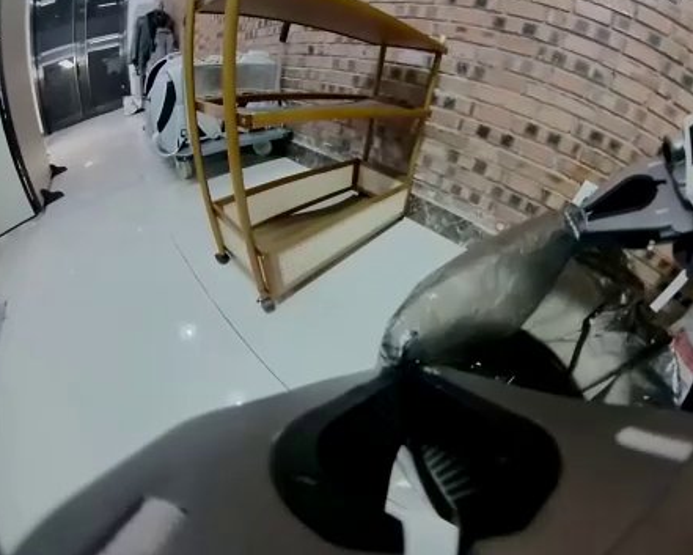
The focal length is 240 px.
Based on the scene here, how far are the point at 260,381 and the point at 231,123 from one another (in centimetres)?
48.4

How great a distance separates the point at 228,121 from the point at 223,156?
1.217 meters

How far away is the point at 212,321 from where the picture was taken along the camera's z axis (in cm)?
59.1

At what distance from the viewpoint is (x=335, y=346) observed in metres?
0.566

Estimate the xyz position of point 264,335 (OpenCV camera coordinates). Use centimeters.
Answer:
(-19.8, 14.0, 57.6)

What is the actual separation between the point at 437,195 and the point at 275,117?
2.316 ft

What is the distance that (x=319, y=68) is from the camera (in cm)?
89.0

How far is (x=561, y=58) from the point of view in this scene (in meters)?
0.317

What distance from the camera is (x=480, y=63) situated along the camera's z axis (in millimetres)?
485

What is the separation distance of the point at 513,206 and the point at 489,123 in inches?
11.79

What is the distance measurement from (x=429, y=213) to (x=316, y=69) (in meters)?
0.881

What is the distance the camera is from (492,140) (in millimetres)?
597

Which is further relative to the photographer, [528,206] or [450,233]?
[450,233]

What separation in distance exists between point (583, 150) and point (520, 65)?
323mm

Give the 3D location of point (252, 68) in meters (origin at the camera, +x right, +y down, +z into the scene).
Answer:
(-0.501, -0.958, 0.882)

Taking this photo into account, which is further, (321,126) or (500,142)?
(321,126)

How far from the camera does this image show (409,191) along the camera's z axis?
86.3 cm

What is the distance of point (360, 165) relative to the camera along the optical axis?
3.143 feet

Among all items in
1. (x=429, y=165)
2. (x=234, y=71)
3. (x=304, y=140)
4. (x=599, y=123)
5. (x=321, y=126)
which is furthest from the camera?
(x=304, y=140)

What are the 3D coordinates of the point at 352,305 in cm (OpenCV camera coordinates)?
(1.6, 7.7, 65.0)

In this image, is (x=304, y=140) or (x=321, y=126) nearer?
(x=321, y=126)

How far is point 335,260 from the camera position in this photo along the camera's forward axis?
768 millimetres

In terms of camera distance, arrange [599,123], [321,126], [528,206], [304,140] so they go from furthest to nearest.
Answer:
[304,140]
[321,126]
[528,206]
[599,123]
